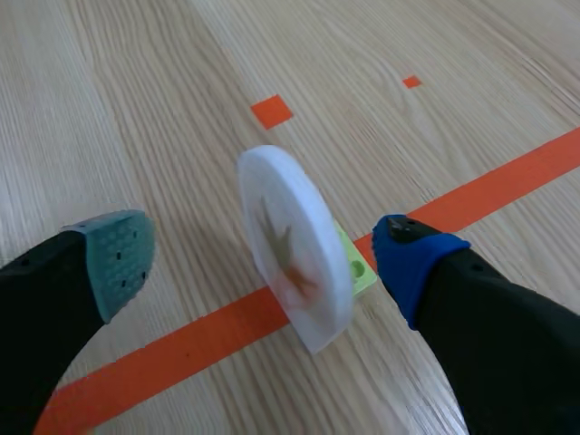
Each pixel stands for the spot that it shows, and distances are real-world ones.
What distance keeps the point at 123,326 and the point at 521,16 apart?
32.9 cm

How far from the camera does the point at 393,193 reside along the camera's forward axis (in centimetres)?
19.0

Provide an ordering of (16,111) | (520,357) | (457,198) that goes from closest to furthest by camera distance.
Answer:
1. (520,357)
2. (457,198)
3. (16,111)

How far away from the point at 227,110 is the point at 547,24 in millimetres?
241

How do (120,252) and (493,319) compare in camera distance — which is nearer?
(493,319)

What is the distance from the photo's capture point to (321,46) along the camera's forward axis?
0.24 metres

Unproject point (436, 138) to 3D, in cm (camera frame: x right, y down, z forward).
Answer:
(8.2, -4.5, 20.7)

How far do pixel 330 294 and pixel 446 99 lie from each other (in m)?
0.18

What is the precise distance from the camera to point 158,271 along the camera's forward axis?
6.65 inches

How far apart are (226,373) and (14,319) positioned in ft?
0.30

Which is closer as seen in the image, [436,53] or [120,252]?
[120,252]

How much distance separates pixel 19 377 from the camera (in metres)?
0.07

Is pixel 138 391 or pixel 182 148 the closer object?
pixel 138 391

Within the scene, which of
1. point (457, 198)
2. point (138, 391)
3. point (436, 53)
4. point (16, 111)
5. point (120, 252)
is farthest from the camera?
point (436, 53)

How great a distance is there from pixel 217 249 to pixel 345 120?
0.11m

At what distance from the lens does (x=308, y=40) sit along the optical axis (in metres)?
0.24

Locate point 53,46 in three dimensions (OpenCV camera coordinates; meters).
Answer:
(-0.164, -0.114, 0.236)

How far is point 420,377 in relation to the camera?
0.15 meters

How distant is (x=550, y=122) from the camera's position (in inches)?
8.44

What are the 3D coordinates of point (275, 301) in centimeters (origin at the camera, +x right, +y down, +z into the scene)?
(-1.0, 4.0, 16.4)

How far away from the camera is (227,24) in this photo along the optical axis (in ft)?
0.81

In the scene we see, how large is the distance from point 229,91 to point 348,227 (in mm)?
114

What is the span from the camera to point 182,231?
178 mm
